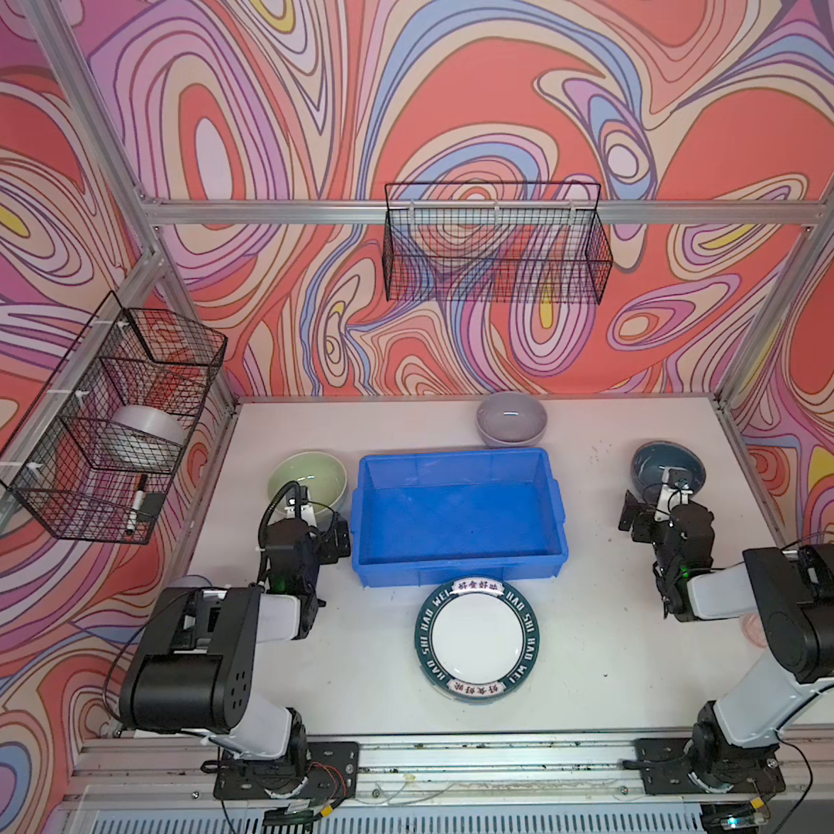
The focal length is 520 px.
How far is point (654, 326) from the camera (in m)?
1.16
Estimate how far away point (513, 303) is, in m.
1.11
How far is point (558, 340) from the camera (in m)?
1.18
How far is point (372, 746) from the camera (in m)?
0.78
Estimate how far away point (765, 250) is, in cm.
101.0
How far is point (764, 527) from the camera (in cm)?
102.8
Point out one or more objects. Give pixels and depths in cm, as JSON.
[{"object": "grey purple bowl", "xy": [513, 418], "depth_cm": 115.8}]
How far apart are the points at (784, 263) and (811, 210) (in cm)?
11.8
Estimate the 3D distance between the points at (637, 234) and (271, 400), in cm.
89.5
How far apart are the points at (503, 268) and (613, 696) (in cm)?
80.5
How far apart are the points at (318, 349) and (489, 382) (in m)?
0.41
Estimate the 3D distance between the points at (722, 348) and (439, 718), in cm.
99.4
